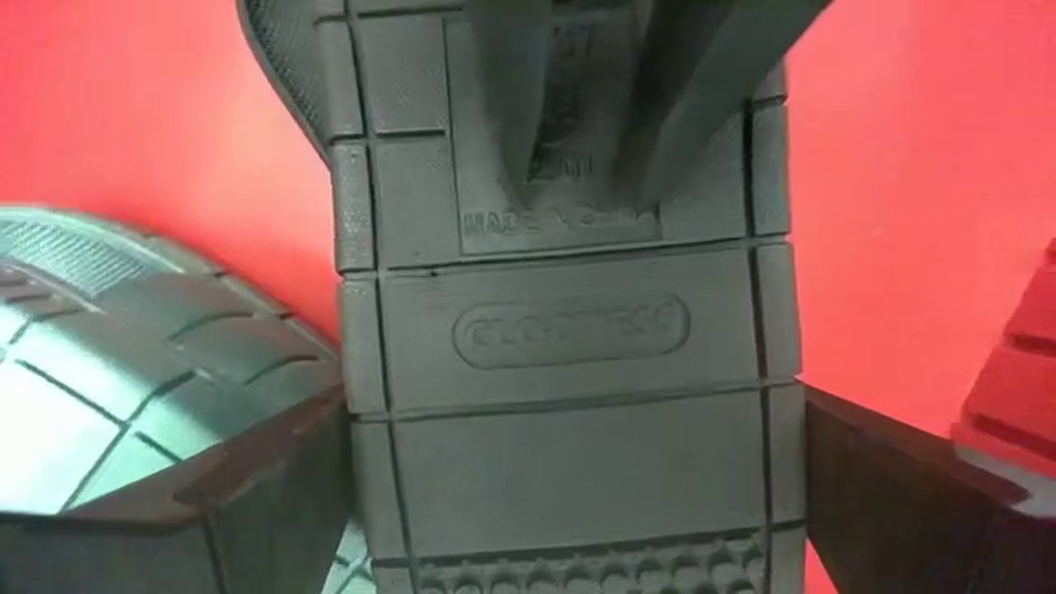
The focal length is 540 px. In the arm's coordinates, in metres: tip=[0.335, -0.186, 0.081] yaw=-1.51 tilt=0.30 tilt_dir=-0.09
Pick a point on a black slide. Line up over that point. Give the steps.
Black slide: at (568, 411)
Where the gripper would land: (575, 390)
Gap right in the picture ≈ -0.005 m
Gap up in the picture ≈ 0.002 m
Picture right, in the arm's axes = (cos(yaw), sin(yaw)) = (cos(-1.51), sin(-1.51)) = (0.061, -0.998)
Picture up, in the arm's axes = (-sin(yaw), cos(yaw)) = (0.998, 0.061)
Move = gap right × picture right + gap up × picture up = -0.005 × (0.061, -0.998) + 0.002 × (0.998, 0.061) = (0.002, 0.005) m
Goal = tip + move = (0.335, -0.186) + (0.002, 0.005) = (0.337, -0.181) m
Distance to move = √(0.002² + 0.005²) = 0.005 m
Lined up before moving (within 0.02 m)? 0.005 < 0.02, so yes
